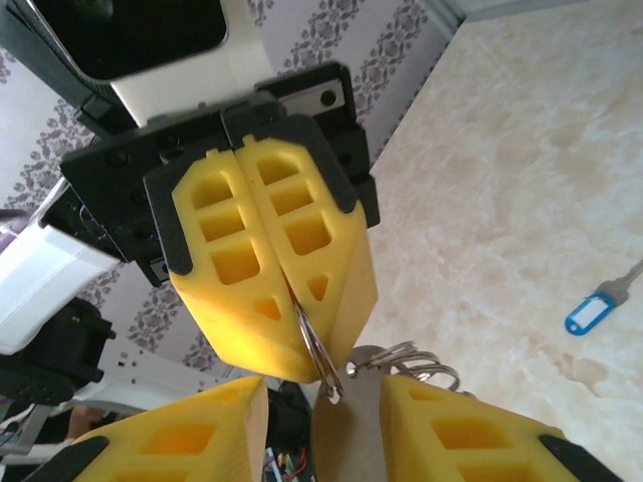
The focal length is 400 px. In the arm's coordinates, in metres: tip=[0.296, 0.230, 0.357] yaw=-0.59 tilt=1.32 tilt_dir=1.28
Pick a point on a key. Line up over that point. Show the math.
Key: pixel (610, 295)
Going straight down, the gripper lands at: (324, 394)
Gap right in the image ≈ 0.018 m
Gap up in the image ≈ 0.172 m
Image right, in the arm's axes = (cos(yaw), sin(yaw)) = (cos(-0.59), sin(-0.59)) = (0.831, -0.556)
Image up, in the arm's axes = (-sin(yaw), cos(yaw)) = (0.556, 0.831)
Move = gap right × image right + gap up × image up = 0.018 × (0.831, -0.556) + 0.172 × (0.556, 0.831) = (0.111, 0.133) m
Target = tip + move = (0.296, 0.230) + (0.111, 0.133) = (0.407, 0.363) m
Distance to move = √(0.111² + 0.133²) = 0.173 m
Lined up already (within 0.02 m)? 0.173 ≥ 0.02, so no
